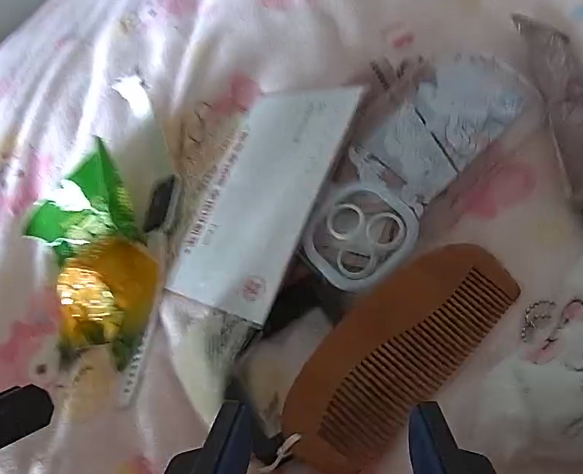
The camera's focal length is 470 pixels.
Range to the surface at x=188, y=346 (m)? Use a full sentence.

The camera's distance to the surface at x=188, y=346 comes out to 0.230 metres.

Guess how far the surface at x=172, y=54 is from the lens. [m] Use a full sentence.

From where the picture was taken, the surface at x=172, y=54 is about 0.354 metres away.

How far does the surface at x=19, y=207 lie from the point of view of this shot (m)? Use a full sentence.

The range from the camera to the surface at x=19, y=207 is 0.343 metres.

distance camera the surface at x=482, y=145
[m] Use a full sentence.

The camera depth at the surface at x=482, y=145 is 0.215 metres.

